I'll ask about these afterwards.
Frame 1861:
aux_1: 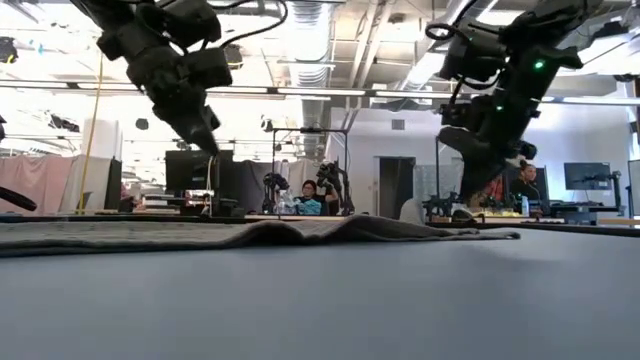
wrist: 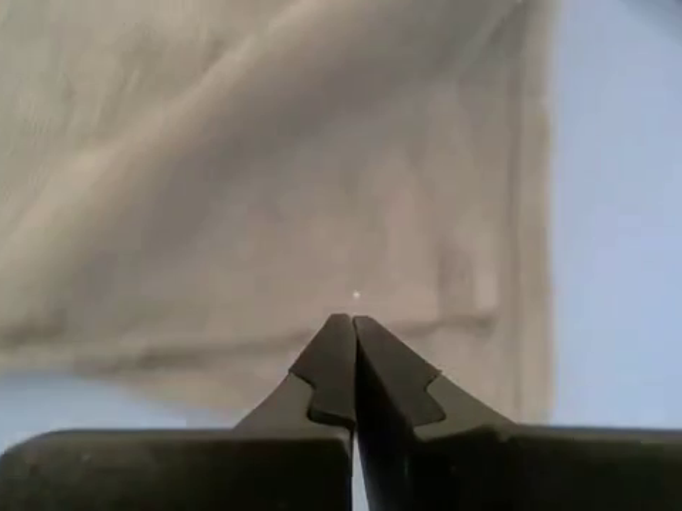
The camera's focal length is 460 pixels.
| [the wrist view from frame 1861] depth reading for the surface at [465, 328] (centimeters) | 18.3 |
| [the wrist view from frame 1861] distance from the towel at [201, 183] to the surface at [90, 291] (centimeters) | 5.9 |
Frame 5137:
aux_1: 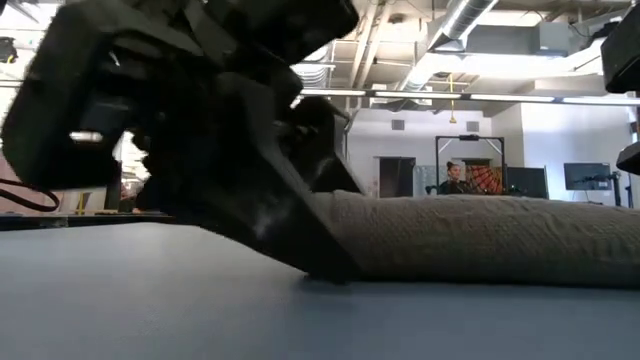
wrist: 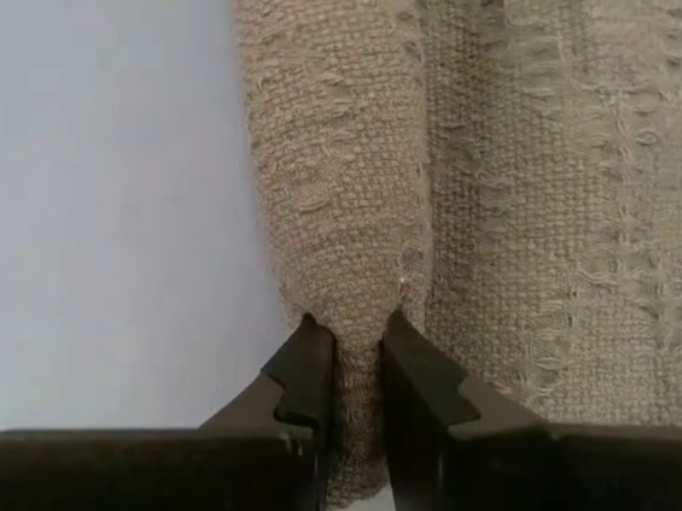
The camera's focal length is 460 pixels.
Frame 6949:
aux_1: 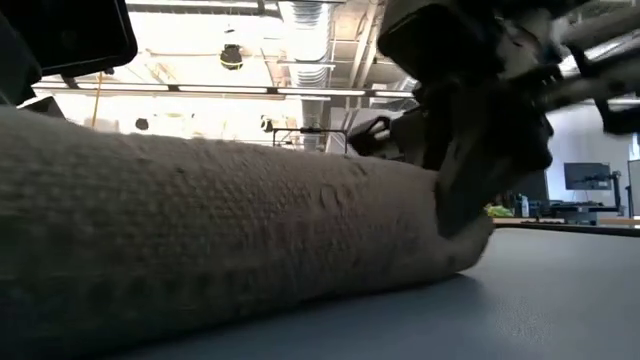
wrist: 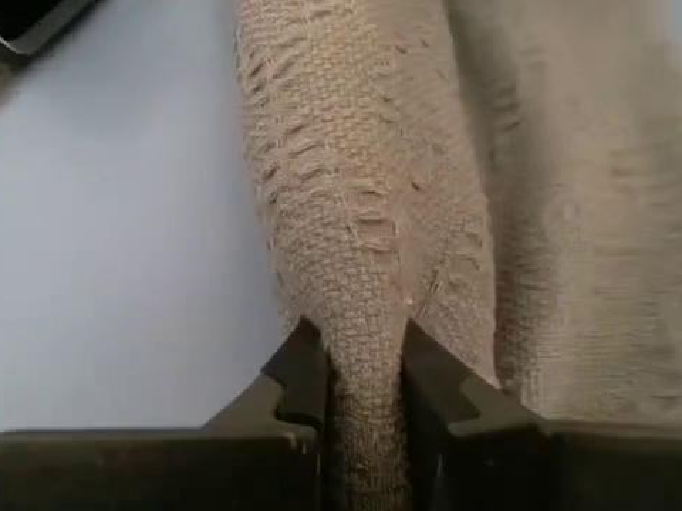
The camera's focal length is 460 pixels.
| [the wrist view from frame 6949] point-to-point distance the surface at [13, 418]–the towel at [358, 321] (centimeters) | 11.1 |
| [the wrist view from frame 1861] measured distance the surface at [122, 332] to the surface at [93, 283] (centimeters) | 2.2 |
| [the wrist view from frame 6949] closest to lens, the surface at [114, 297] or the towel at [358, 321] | towel at [358, 321] |
